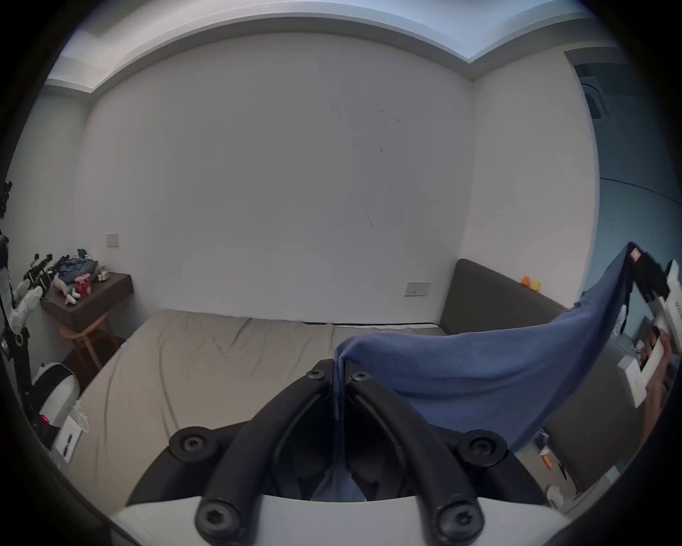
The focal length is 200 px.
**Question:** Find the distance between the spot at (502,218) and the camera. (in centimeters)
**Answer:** approx. 85 cm

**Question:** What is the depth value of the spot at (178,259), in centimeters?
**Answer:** approx. 95 cm

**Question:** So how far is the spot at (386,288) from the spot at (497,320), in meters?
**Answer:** approx. 0.67 m

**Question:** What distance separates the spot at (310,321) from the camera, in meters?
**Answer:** approx. 1.20 m

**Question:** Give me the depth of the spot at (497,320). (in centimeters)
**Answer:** approx. 81 cm

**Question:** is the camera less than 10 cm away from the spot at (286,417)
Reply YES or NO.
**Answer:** YES

